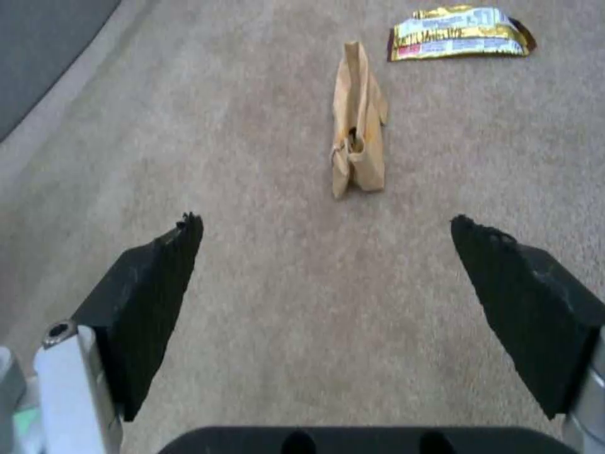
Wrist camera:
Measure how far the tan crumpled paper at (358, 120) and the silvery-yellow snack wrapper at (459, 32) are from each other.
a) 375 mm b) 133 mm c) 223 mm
c
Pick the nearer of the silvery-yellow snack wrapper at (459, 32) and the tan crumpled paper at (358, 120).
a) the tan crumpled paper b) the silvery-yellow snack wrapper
a
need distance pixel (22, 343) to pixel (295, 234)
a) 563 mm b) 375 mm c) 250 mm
b
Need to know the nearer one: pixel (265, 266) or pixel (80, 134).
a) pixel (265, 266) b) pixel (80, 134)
a
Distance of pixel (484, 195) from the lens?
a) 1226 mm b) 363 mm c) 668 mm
b
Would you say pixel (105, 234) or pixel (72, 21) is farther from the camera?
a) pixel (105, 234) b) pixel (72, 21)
b
